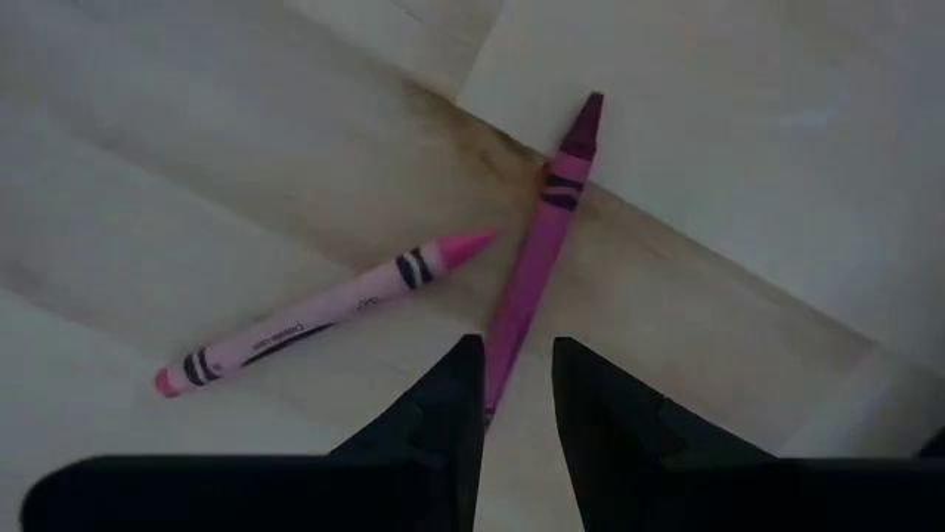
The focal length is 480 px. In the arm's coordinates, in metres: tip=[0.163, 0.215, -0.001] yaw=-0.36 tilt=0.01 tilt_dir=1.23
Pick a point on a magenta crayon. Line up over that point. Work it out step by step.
Magenta crayon: at (535, 266)
Going straight down, the gripper lands at: (518, 330)
Offset right in the picture ≈ 0.003 m
Offset up in the picture ≈ 0.016 m
Picture right, in the arm's axes = (cos(yaw), sin(yaw)) = (cos(-0.36), sin(-0.36)) = (0.936, -0.352)
Picture up, in the arm's axes = (-sin(yaw), cos(yaw)) = (0.352, 0.936)
Move = offset right × picture right + offset up × picture up = 0.003 × (0.936, -0.352) + 0.016 × (0.352, 0.936) = (0.008, 0.014) m
New position = tip + move = (0.163, 0.215) + (0.008, 0.014) = (0.171, 0.229) m
Length of the move = √(0.008² + 0.014²) = 0.016 m
Lined up already (within 0.02 m)? 0.016 < 0.02, so yes
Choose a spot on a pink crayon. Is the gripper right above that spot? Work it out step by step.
Pink crayon: at (316, 315)
Going straight down, the gripper lands at: (518, 330)
Offset right in the picture ≈ -0.050 m
Offset up in the picture ≈ 0.004 m
Picture right, in the arm's axes = (cos(yaw), sin(yaw)) = (cos(-0.36), sin(-0.36)) = (0.936, -0.352)
Picture up, in the arm's axes = (-sin(yaw), cos(yaw)) = (0.352, 0.936)
Move = offset right × picture right + offset up × picture up = -0.050 × (0.936, -0.352) + 0.004 × (0.352, 0.936) = (-0.045, 0.021) m
New position = tip + move = (0.163, 0.215) + (-0.045, 0.021) = (0.118, 0.236) m
Length of the move = √((-0.045)² + 0.021²) = 0.050 m
Lined up (within 0.02 m)? 0.050 ≥ 0.02, so no
